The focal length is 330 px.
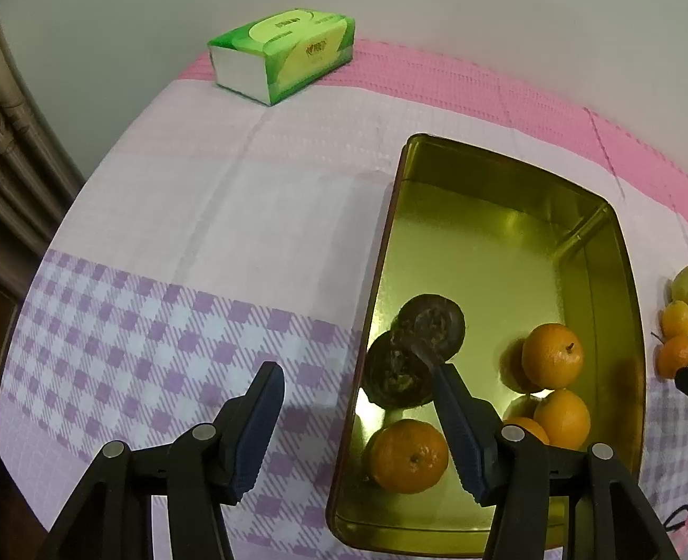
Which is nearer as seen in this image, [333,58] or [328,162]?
[328,162]

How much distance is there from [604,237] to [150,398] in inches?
13.37

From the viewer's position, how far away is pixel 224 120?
10.63 inches

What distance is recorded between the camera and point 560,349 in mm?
152

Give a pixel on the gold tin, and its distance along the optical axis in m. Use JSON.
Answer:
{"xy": [603, 265], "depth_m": 0.192}

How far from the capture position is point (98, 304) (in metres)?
0.186

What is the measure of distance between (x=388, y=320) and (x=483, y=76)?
0.358 meters

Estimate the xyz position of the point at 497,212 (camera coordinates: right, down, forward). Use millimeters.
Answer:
(120, -53, 231)

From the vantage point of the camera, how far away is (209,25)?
35.0 cm

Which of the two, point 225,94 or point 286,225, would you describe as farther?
point 225,94

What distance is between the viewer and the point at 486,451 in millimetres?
68

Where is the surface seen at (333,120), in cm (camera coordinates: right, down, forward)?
(-1.1, -14.6, 27.2)

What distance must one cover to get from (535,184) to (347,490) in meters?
0.237

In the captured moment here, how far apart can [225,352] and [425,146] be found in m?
0.183

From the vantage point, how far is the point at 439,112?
0.289 metres

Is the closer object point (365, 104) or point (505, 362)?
point (505, 362)

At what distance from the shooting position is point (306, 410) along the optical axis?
16.6 centimetres

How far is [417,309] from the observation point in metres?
0.171
